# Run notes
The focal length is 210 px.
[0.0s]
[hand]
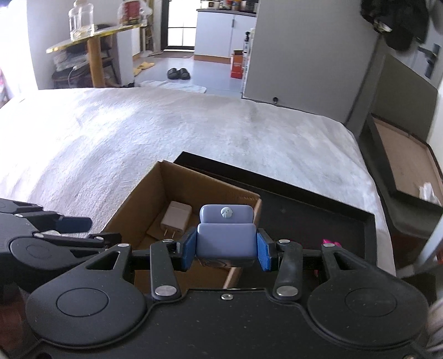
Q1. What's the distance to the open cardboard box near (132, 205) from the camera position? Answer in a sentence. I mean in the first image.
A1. The open cardboard box near (132, 205) sits about 241 millimetres away.

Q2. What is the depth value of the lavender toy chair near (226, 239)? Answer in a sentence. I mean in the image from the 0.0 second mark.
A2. It's 124 millimetres away.

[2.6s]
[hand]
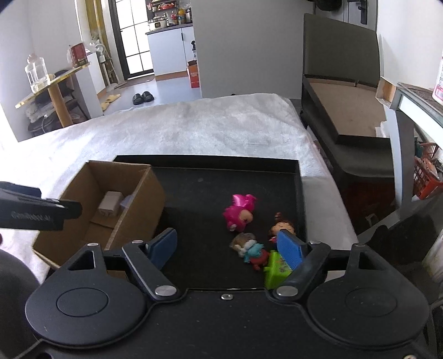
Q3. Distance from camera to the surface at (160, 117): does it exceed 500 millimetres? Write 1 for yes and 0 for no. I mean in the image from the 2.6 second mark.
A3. 1

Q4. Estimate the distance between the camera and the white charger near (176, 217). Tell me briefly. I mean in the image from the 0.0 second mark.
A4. Approximately 300 millimetres.

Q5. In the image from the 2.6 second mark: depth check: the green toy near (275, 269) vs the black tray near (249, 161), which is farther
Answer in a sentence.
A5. The farther one is the black tray.

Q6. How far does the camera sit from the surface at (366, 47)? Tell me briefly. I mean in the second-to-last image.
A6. Close to 1015 millimetres.

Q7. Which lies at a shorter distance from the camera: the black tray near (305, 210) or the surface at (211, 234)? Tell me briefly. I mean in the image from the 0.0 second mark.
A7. Going with the surface at (211, 234).

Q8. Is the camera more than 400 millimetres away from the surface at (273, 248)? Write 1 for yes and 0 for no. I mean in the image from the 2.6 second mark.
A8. 0

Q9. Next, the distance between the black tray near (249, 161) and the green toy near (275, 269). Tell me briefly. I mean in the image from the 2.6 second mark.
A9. Around 222 millimetres, point to point.

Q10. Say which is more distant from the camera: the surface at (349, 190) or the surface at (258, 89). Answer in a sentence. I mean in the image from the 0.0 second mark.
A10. The surface at (258, 89) is further away.

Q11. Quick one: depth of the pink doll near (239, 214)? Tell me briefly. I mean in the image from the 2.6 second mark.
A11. Close to 305 millimetres.

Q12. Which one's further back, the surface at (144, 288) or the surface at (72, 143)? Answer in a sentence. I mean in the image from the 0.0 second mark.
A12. The surface at (72, 143), it's more distant.

